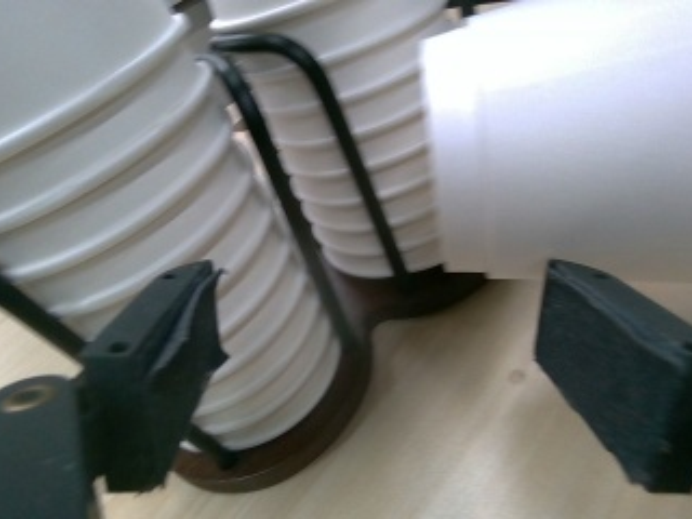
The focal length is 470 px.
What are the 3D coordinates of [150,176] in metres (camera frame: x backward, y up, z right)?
(-0.114, 0.021, -0.048)

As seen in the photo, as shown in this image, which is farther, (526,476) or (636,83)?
(526,476)

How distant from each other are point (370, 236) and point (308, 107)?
0.06 meters

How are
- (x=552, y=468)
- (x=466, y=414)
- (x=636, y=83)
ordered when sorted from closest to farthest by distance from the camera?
(x=636, y=83)
(x=552, y=468)
(x=466, y=414)

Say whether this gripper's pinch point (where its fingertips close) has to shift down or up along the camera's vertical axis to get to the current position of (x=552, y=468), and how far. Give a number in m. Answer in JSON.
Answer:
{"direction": "down", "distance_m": 0.059}

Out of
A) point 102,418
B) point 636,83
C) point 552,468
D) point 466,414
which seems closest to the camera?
point 102,418

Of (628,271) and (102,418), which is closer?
(102,418)

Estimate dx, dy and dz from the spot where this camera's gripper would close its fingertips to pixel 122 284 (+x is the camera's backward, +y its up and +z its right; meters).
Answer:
(-0.007, 0.001, -0.065)

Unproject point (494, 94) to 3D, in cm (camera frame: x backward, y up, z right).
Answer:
(-9.8, 3.4, 3.1)

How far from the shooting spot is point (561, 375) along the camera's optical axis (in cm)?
9.1

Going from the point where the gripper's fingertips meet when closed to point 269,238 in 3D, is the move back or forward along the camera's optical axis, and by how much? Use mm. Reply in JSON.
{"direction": "forward", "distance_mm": 39}

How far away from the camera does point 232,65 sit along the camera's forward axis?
0.457 feet

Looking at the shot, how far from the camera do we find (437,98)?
0.334 feet

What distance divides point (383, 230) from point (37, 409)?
0.14 meters

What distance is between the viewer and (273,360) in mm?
161

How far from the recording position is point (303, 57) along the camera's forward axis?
0.14m

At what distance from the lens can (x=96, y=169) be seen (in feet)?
0.34

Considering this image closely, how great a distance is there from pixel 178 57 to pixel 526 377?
0.16 meters

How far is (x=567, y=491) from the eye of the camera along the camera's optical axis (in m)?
0.14

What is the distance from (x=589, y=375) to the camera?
0.270ft

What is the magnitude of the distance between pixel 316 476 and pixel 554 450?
0.08 metres

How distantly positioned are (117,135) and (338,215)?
101 mm

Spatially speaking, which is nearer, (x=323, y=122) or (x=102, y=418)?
(x=102, y=418)

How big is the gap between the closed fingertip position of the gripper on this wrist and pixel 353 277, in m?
0.10

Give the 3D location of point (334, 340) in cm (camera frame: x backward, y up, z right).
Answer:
(-19.1, -3.3, -0.5)

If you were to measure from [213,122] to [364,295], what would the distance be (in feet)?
0.36

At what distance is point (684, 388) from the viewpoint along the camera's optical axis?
65 mm
